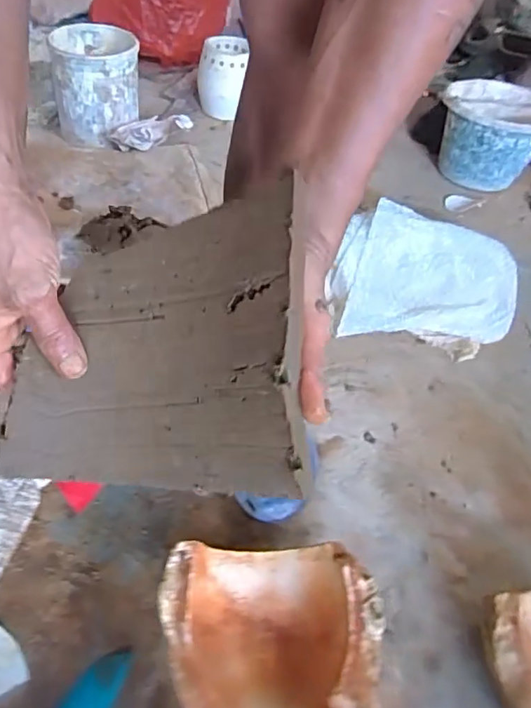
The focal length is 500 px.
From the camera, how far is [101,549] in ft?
1.754

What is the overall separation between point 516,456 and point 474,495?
0.343 feet

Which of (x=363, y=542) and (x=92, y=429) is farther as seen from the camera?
(x=363, y=542)

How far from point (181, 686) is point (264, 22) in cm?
53.6

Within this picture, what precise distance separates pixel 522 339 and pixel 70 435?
2.568ft

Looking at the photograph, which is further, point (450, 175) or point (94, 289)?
point (450, 175)

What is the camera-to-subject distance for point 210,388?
0.315m

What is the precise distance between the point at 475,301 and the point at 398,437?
11.32 inches

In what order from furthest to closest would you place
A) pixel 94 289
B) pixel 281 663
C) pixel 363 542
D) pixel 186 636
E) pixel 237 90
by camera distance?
1. pixel 237 90
2. pixel 363 542
3. pixel 281 663
4. pixel 186 636
5. pixel 94 289

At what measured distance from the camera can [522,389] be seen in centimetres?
81.8

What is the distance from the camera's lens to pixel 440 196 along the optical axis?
112.3 centimetres

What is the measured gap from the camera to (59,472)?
31.6cm

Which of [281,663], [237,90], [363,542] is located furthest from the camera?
[237,90]

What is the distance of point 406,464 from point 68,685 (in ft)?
1.519

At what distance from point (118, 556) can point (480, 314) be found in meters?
0.647

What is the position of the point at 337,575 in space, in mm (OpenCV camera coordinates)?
(68, 216, 497)

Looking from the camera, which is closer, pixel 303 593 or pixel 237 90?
pixel 303 593

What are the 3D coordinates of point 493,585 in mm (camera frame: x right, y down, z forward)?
(249, 258, 587)

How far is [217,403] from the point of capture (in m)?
0.311

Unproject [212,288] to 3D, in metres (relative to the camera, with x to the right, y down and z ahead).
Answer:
(-0.036, -0.043, 0.335)

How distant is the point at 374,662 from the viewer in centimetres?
44.8

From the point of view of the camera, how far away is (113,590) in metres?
0.508

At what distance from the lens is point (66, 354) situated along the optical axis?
1.045 feet
